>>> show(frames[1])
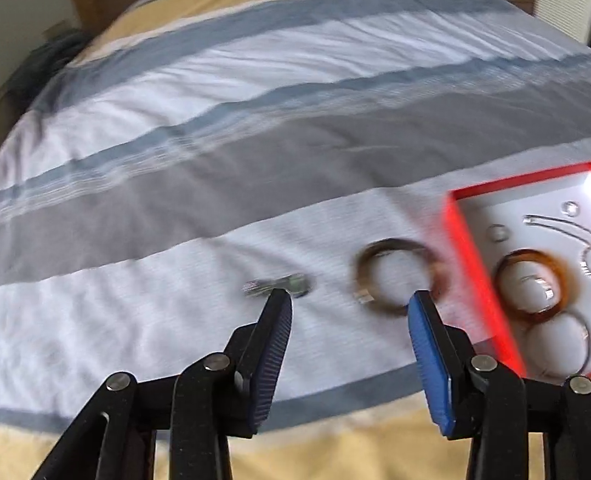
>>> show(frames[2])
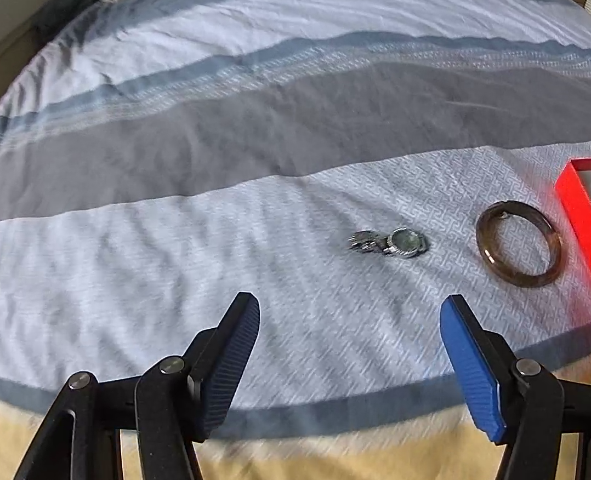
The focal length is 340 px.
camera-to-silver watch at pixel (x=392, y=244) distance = 235 millimetres
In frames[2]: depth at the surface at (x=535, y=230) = 225 millimetres
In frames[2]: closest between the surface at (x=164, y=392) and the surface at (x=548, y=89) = The surface at (x=164, y=392)
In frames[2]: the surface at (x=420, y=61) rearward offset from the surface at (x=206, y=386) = 286 millimetres
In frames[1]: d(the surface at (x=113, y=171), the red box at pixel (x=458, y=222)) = 498 millimetres
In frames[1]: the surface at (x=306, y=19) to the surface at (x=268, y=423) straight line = 875 millimetres
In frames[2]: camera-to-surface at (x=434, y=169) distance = 266 millimetres
